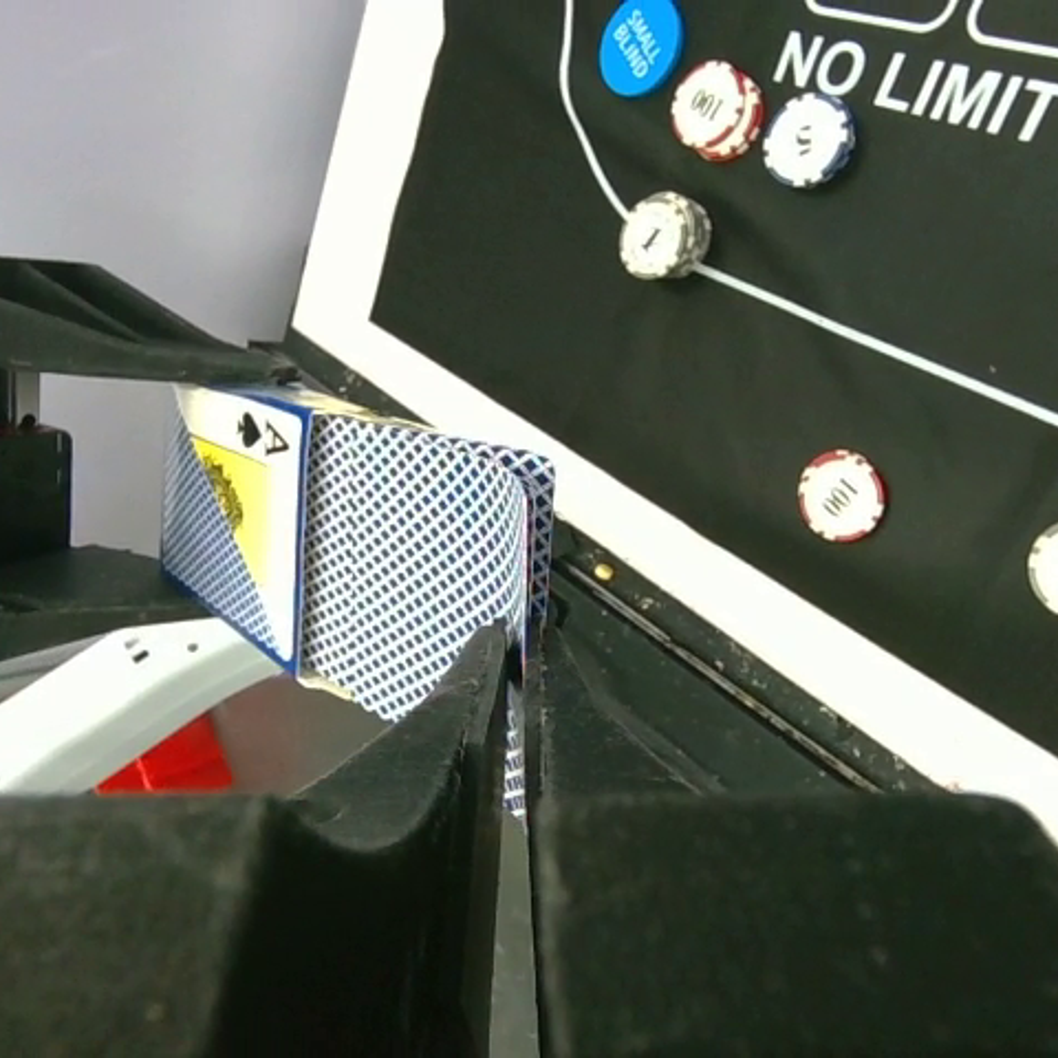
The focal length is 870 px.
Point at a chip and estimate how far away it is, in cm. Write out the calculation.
Pixel: (840, 486)
Opposite edges: (841, 450), (841, 541)
Size in pixels = 541 - 450 = 91 px
Actual size ≈ 4.2 cm
Depth = focal length × actual size / size in pixels = 870 × 4.2 / 91 = 40.2 cm
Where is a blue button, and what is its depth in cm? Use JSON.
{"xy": [640, 54], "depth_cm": 45.1}
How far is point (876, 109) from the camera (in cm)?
38.0
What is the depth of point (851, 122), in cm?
38.0
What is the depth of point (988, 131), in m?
0.352
